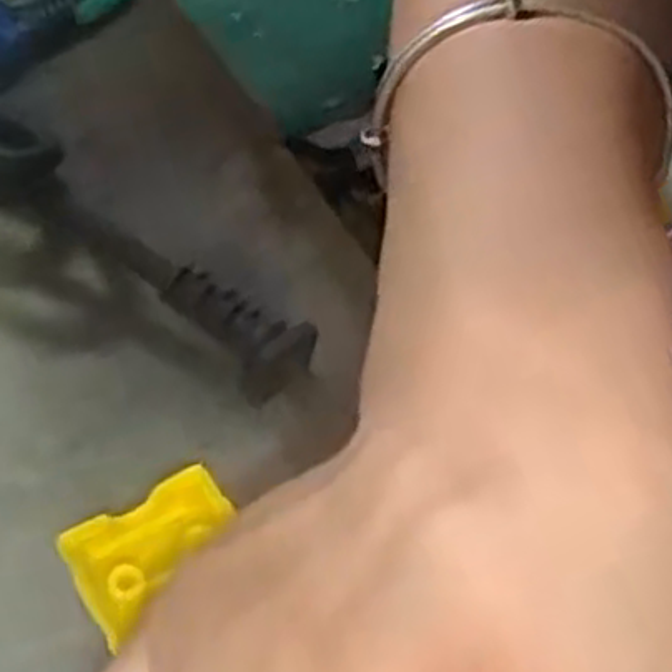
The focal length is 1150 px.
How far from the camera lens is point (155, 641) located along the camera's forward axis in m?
0.18

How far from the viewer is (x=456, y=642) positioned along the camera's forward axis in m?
0.16

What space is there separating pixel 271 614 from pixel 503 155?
114 millimetres

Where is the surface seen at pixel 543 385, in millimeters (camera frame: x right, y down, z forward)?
(33, 8, 195)

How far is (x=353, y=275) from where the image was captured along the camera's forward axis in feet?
0.97

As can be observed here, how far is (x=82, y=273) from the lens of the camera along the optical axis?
0.28m

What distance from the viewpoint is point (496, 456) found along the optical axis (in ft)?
0.60

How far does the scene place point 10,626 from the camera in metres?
0.23

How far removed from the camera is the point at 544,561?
16.9cm

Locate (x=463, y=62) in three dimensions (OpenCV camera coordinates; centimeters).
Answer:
(2.8, -6.2, 26.3)

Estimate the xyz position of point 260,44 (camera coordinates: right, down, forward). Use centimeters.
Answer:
(-10.5, -40.3, 156.9)

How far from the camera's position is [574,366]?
0.20 m

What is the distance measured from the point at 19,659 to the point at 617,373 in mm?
127

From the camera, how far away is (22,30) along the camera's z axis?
0.32m

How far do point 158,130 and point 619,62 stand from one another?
128 millimetres

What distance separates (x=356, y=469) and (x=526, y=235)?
0.195ft
